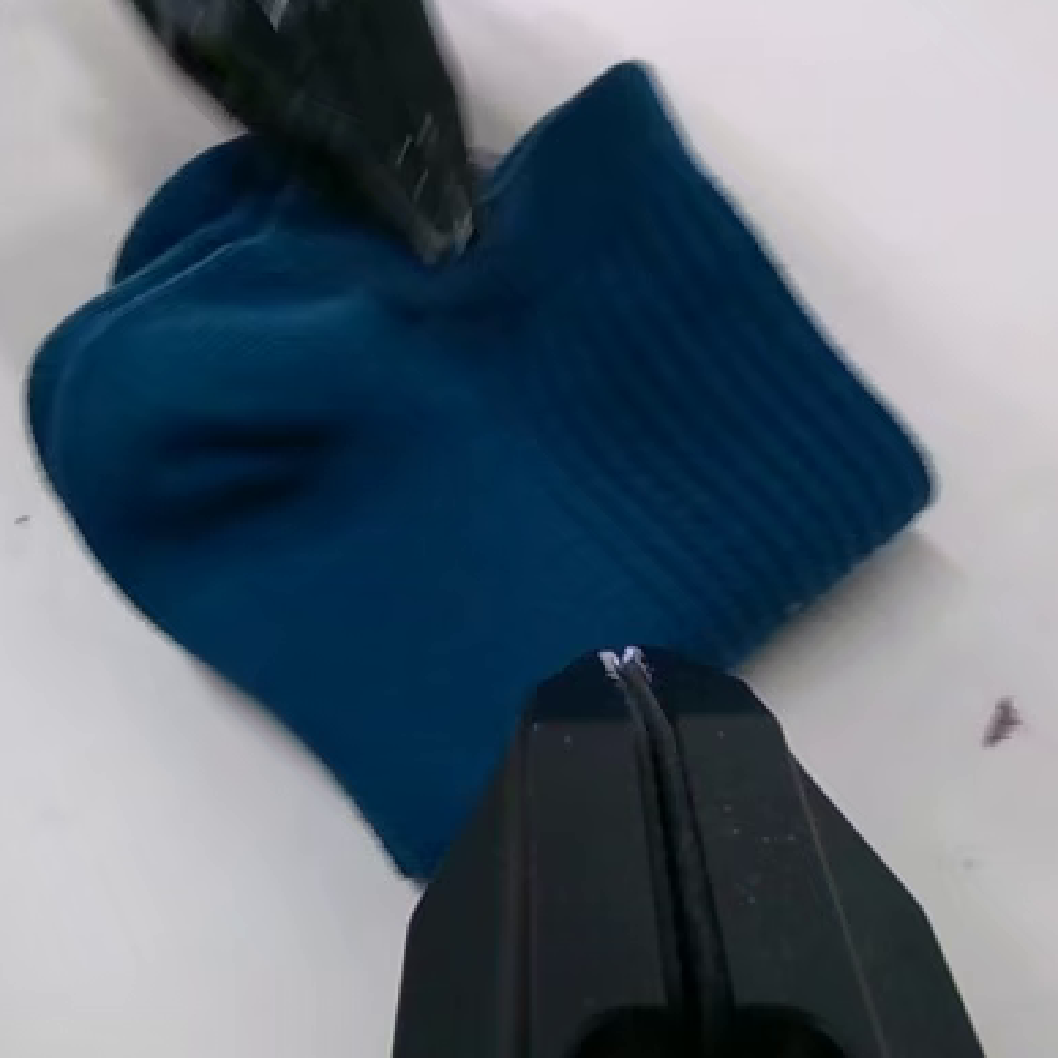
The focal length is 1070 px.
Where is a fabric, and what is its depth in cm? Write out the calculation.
Pixel: (394, 484)
Edges: (164, 628), (735, 216)
Size in the image = √((735 - 164)² + (628 - 216)²) = 704 px
Real size ≈ 8.8 cm
Distance from the camera = focal length × real size / size in the image = 1070 × 8.8 / 704 = 13.4 cm
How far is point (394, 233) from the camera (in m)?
0.14
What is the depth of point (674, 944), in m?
0.06
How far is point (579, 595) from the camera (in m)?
0.13
